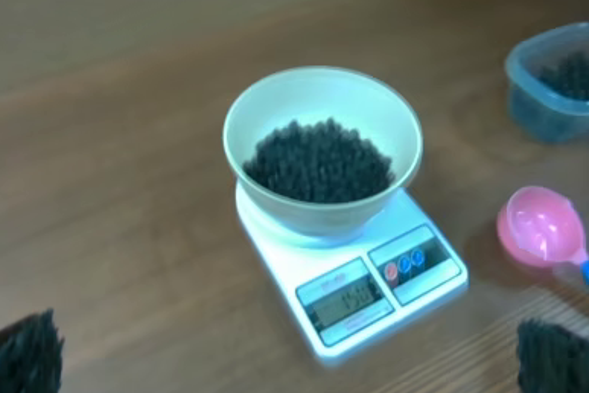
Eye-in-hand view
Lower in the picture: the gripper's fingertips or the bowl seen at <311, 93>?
the gripper's fingertips
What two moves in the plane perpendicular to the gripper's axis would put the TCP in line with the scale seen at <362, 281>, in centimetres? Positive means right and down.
(5.2, 19.7)
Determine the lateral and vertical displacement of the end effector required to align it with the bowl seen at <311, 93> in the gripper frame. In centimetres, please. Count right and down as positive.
(0.9, 7.4)
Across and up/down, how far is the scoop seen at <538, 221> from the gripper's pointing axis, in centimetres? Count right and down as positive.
(22.5, 17.8)
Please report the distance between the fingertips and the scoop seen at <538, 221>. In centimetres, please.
43.6
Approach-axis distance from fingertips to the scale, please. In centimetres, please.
26.5
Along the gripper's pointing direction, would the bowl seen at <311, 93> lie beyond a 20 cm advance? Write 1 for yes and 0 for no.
1
